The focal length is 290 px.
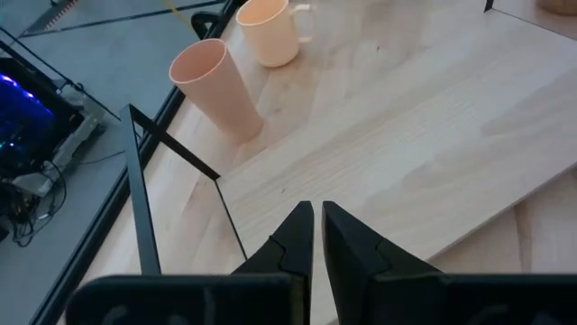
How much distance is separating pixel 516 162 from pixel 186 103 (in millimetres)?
483

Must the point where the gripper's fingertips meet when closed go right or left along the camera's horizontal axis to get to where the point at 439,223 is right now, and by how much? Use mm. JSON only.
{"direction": "right", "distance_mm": 115}

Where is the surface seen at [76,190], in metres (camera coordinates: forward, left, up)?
(1.815, 1.348, -0.161)

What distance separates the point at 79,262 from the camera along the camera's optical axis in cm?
37.9

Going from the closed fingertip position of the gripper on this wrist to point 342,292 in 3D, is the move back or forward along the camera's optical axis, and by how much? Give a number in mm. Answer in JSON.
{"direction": "back", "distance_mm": 30}

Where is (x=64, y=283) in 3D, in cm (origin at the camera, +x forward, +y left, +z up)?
(36.4, 28.6, -14.8)

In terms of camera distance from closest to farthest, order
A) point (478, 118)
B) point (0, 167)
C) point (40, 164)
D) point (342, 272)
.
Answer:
1. point (342, 272)
2. point (478, 118)
3. point (0, 167)
4. point (40, 164)

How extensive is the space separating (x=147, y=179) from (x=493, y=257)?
0.447 m

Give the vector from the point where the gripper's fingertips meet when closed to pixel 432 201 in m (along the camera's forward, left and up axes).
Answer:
(0.147, -0.115, -0.013)

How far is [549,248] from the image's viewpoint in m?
0.248

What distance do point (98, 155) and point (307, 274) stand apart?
2284 mm

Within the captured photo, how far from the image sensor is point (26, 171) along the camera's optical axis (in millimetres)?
1800

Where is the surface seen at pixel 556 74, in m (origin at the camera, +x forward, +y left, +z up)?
(0.285, -0.262, 0.089)

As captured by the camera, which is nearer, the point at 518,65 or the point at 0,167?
the point at 518,65

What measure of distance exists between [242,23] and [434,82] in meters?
0.299

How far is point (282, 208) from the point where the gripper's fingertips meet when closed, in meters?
0.191

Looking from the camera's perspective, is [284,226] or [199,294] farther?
[284,226]

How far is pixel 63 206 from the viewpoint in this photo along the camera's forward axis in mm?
1769

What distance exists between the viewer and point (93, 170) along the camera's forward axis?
1.876m

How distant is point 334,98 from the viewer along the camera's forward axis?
420 mm

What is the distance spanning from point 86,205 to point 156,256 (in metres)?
1.940

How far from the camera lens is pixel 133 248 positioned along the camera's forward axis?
15.07 inches

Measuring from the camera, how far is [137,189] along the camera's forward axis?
0.184 metres

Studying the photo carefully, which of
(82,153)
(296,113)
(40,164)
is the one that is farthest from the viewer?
(82,153)

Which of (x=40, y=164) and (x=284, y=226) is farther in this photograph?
(x=40, y=164)

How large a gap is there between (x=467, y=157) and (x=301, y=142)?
0.168 meters

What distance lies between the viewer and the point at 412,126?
30.3 cm
